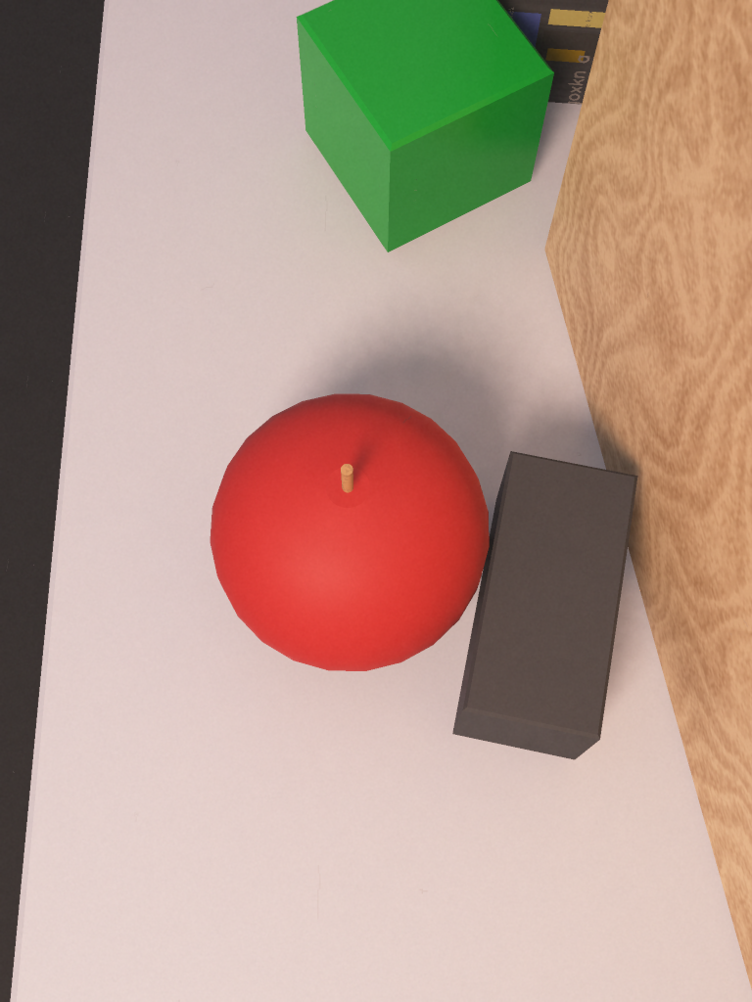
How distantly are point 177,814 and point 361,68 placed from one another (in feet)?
0.63

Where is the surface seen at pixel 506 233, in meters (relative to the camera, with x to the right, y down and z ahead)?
(0.038, -0.078, 0.338)

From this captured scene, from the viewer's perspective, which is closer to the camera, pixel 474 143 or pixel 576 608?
pixel 576 608

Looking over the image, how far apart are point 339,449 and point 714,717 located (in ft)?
0.34

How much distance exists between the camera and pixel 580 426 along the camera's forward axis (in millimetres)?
317

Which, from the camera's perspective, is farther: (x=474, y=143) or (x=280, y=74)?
(x=280, y=74)

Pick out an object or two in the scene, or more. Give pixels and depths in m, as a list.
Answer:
- box [547, 608]: 0.263 m

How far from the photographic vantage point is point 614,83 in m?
0.25

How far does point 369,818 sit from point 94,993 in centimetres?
7.4

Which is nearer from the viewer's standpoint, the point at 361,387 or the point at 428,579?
the point at 428,579

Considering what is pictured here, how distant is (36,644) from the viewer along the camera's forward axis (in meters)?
1.21

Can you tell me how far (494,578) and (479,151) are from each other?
0.12 meters

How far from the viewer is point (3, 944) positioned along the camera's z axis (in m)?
1.11

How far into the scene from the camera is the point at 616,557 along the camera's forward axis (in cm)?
26.7

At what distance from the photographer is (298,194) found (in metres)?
0.34

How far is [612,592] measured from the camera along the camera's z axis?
0.867 feet

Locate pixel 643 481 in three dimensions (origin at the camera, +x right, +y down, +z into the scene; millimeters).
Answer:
(65, -5, 280)

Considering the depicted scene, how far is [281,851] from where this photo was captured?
0.28 metres
